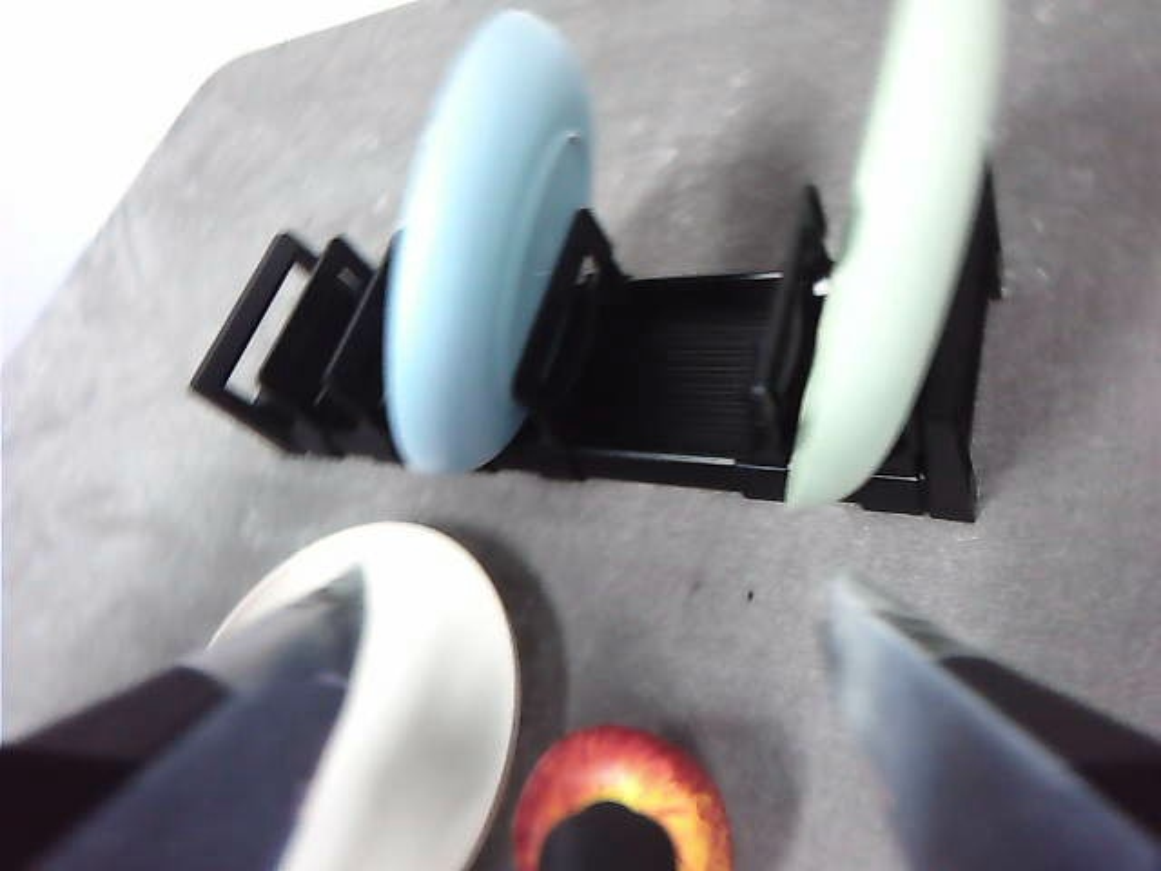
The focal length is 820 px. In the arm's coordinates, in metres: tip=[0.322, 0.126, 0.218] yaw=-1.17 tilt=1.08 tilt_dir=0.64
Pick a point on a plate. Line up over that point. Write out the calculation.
Plate: pixel (407, 674)
Where the gripper would land: (825, 846)
Gap right in the image: about -0.181 m
Gap up in the image: about 0.085 m
Image right, in the arm's axes = (cos(yaw), sin(yaw)) = (cos(-1.17), sin(-1.17)) = (0.390, -0.921)
Image up, in the arm's axes = (-sin(yaw), cos(yaw)) = (0.921, 0.390)
Move = gap right * image right + gap up * image up = -0.181 * (0.390, -0.921) + 0.085 * (0.921, 0.390) = (0.008, 0.200) m
Goal = tip + move = (0.322, 0.126) + (0.008, 0.200) = (0.330, 0.326) m
Distance to move = sqrt(0.008^2 + 0.200^2) = 0.200 m
Already lined up (within 0.02 m)? 0.200 >= 0.02, so no
